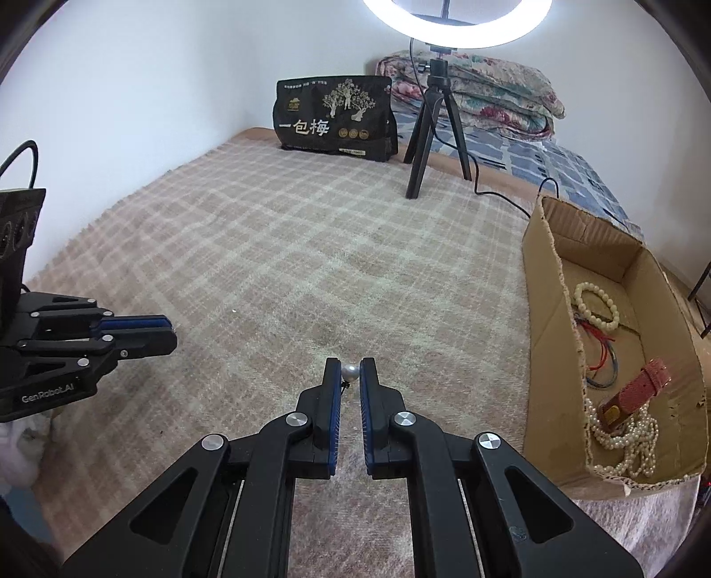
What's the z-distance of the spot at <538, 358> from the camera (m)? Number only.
0.142
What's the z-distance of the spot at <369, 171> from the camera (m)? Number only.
0.378
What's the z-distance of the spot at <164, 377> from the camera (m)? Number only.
0.153
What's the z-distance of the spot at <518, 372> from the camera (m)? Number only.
0.153
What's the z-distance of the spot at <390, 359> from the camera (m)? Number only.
0.166
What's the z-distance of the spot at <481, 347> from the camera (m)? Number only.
0.168
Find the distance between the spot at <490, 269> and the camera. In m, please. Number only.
0.225
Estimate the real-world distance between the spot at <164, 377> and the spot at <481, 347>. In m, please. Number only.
0.220
